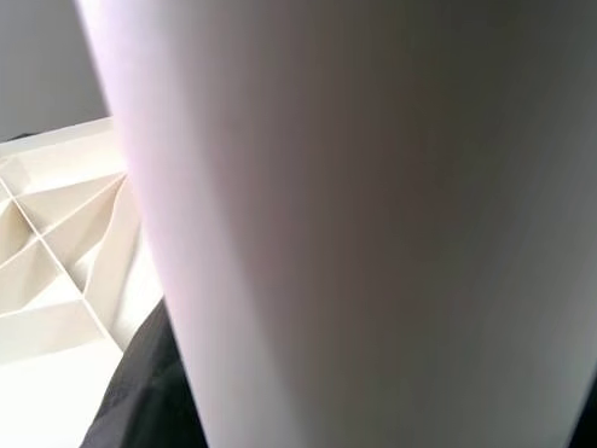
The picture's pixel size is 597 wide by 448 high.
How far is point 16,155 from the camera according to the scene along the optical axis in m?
0.425

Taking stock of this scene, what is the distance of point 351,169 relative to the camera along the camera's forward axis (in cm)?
4.4

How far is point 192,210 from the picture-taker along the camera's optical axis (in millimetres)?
50

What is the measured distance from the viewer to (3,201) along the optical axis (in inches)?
16.40

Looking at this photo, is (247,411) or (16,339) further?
(16,339)

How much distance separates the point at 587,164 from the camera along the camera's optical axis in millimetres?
45

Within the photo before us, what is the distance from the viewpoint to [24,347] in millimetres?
252

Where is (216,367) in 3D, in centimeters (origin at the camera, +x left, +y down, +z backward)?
(1.0, 1.7, -6.0)

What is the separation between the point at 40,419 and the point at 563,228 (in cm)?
23.0

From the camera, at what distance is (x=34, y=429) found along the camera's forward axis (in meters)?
0.210

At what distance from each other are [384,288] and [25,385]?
237 mm

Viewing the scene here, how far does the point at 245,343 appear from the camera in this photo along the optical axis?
0.183 feet

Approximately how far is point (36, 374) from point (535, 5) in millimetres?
261

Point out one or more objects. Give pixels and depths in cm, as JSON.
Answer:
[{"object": "held leg", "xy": [380, 191], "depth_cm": 4.4}, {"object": "ribbed underside", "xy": [18, 263], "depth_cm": 31.4}]

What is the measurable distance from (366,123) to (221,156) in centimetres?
1.4

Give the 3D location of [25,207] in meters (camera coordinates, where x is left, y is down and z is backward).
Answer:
(0.202, -0.013, -0.364)

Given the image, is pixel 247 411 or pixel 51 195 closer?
pixel 247 411
